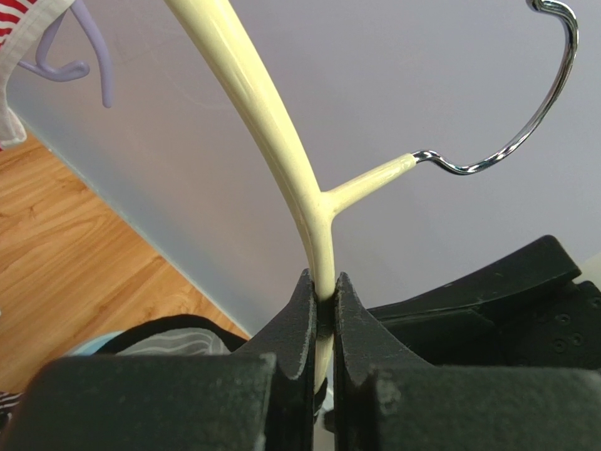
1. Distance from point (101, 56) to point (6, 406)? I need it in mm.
291
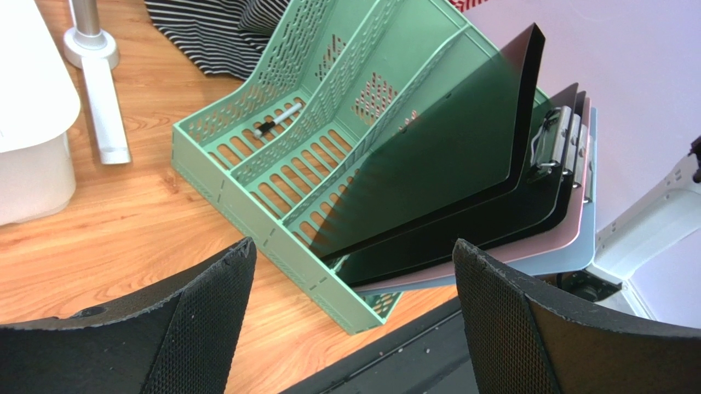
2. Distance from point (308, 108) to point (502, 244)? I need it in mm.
289
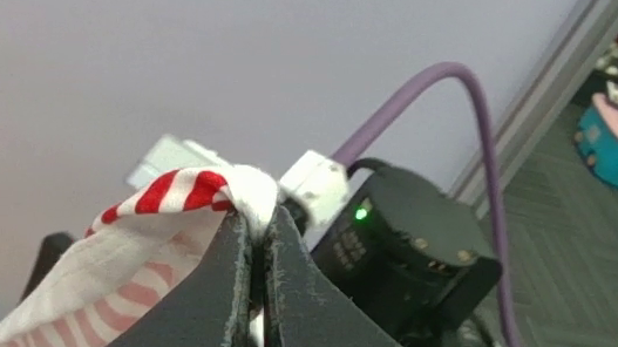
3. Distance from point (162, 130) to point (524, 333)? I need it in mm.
2179
